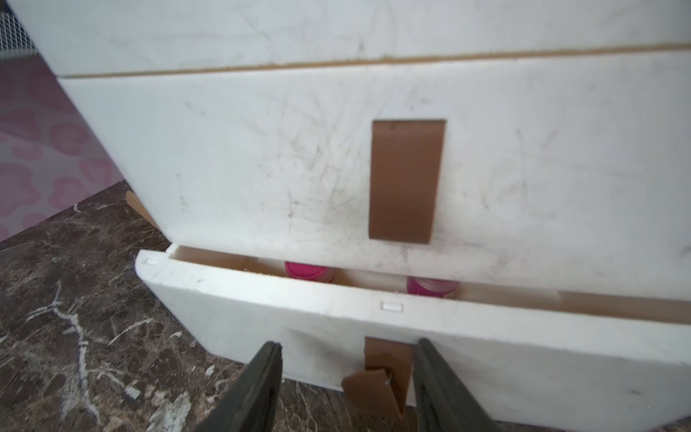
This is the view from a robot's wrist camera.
how much to nudge the hand left or right for the drawer near (596,383)
right by 10.3 centimeters
how much up/down does the arm need to go, in the gripper frame, to face the drawer near (596,383) straight on
down by 1.2 centimeters
Quick one: depth of the drawer near (596,383)?
~9.8 centimeters
